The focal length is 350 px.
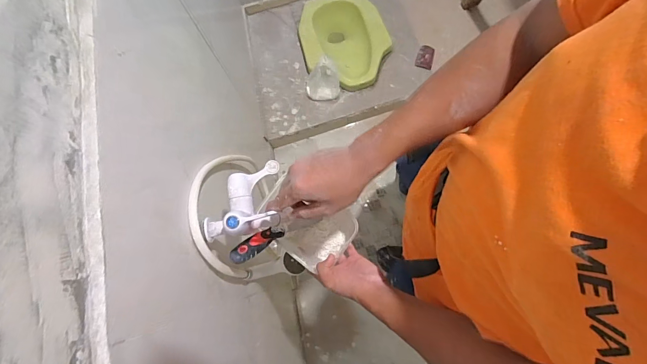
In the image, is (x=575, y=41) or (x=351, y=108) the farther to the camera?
(x=351, y=108)

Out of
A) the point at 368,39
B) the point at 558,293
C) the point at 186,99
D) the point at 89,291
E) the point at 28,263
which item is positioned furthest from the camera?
the point at 368,39

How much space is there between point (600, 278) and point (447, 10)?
157.5cm

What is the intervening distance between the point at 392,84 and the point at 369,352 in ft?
3.426

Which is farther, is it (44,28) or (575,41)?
(44,28)

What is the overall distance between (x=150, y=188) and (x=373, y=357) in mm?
1034

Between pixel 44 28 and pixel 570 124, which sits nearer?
pixel 570 124

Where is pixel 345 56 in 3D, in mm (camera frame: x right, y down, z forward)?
(93, -527, 1454)

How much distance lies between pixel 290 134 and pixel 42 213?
1.133 metres

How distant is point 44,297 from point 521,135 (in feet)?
1.305

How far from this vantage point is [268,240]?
58.2 centimetres

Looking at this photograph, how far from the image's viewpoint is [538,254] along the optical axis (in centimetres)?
24.5

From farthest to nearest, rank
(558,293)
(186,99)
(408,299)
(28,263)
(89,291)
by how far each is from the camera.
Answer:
(186,99) → (408,299) → (89,291) → (28,263) → (558,293)

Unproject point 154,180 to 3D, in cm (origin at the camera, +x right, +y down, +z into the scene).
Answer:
(-64.2, -0.4, 131.0)

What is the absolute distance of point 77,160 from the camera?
331mm

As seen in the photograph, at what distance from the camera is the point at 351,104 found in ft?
4.613

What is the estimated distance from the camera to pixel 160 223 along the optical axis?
130.4 centimetres

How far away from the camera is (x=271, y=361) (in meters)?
0.839

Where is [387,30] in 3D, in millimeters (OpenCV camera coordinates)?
(271, -645, 1467)

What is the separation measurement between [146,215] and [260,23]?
91.7 centimetres

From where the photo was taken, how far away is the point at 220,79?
1.360 metres

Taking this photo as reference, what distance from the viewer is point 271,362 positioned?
83.9cm

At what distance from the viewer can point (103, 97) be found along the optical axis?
118.0 cm
